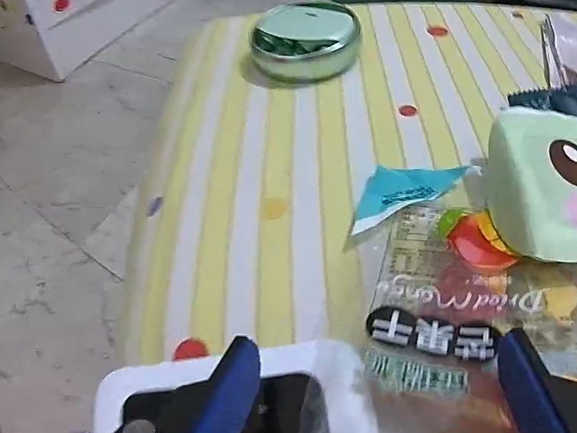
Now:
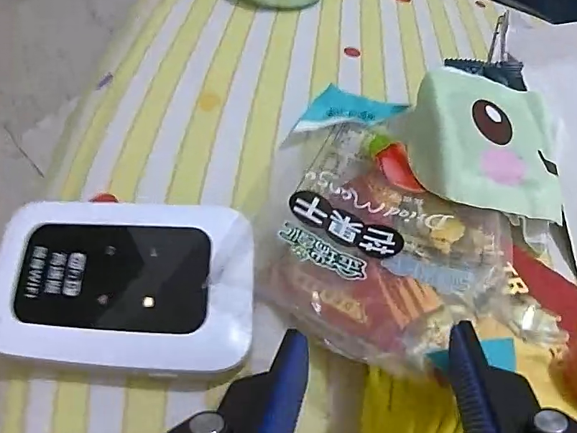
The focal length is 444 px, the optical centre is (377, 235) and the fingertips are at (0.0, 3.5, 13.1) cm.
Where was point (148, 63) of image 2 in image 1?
[196, 178]
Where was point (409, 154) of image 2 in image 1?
[490, 220]
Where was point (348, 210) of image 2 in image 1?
[434, 314]
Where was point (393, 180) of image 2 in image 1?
[473, 262]
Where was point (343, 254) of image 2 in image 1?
[441, 368]
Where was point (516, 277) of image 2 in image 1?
out of view
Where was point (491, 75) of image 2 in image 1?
[560, 107]
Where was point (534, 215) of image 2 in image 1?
out of view
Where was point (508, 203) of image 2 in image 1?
out of view
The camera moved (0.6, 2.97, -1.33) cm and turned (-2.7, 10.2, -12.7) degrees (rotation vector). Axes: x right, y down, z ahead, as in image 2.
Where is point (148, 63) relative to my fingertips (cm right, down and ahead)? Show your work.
Same point in image 1: (196, 178)
Lens distortion: too large to triangulate
Depth by eye ≈ 19.6 cm
Right of the camera ≈ -11.9 cm
Down from the camera ≈ -8.9 cm
From the fingertips = (right, down, depth) - fingertips = (-11.9, -8.9, 19.6) - (0.0, 3.5, 13.1) = (-11.9, -12.4, 6.5) cm
Between the fingers? no
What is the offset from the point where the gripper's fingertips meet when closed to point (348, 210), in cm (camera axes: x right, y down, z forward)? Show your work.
Same point in image 1: (434, 314)
Lens distortion: small
Corrected for the turn = (434, 314) rotated by (2.7, -10.2, 12.7) degrees = (339, 294)
Disparity in y = 294 - 210 = 84 px
Pixels from centre = 294 - 235 = 59 px
Depth = (focal length * move down - pixels from centre * move ahead) / disparity = (444 * 2.97 - 59 * (-1.33)) / 84 = (1318.68 - (-78.47)) / 84 = 1397.15 / 84 = 16.6 cm
Right of the camera = (x - centre x) * depth / focal length = (348 - 377) * 16.6 / 444 = -1.1 cm
Down from the camera = (y - centre y) * depth / focal length = (210 - 235) * 16.6 / 444 = -0.9 cm
From the fingertips = (right, down, depth) - fingertips = (-1.1, -0.9, 16.6) - (0.0, 3.5, 13.1) = (-1.1, -4.4, 3.5) cm
Between the fingers? no
